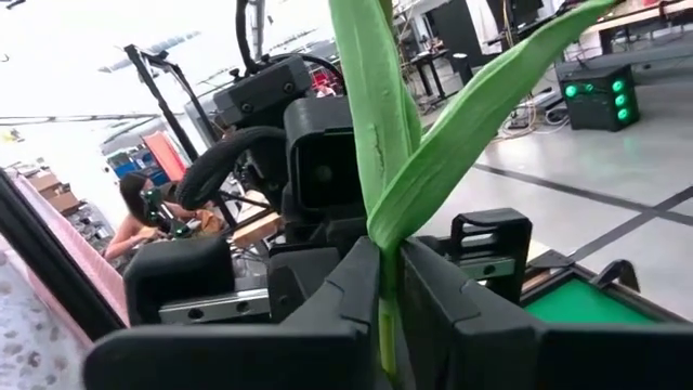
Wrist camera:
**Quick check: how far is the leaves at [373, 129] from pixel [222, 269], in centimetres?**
9.7 cm

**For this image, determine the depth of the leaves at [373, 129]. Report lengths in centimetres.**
11.0 cm

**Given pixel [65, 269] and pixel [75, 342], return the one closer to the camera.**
pixel [65, 269]

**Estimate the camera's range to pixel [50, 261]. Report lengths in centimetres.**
48.6 cm

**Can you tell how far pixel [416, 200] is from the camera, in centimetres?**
10.4 cm

